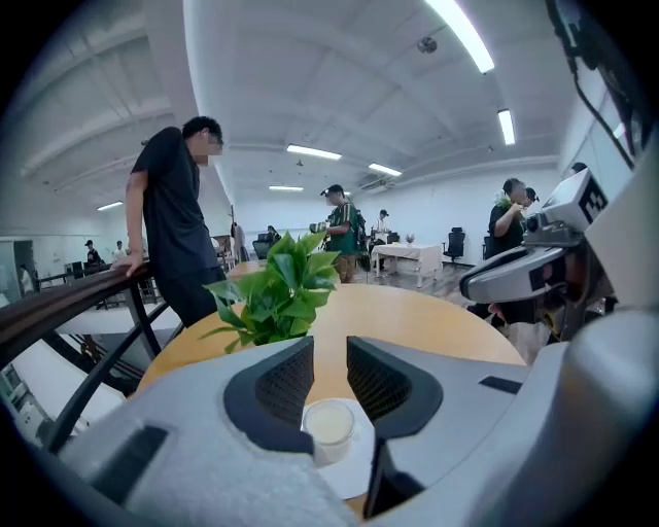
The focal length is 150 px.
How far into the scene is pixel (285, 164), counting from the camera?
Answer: 4361 millimeters.
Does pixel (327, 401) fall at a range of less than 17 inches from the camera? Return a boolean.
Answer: True
